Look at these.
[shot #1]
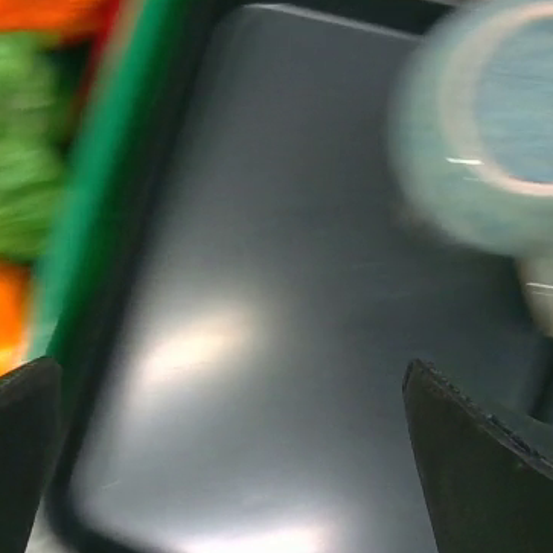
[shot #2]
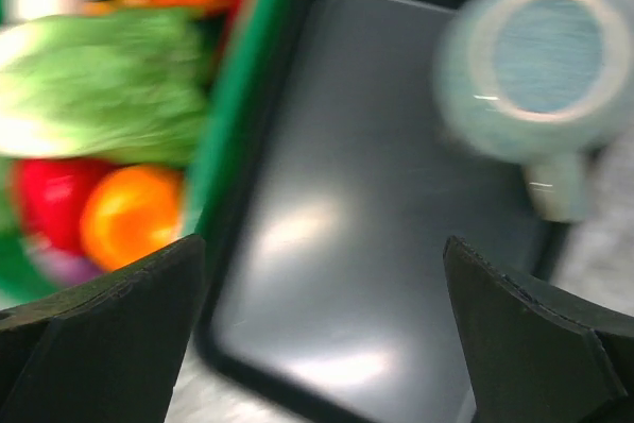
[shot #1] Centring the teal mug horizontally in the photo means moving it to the left.
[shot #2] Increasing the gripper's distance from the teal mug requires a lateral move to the left.
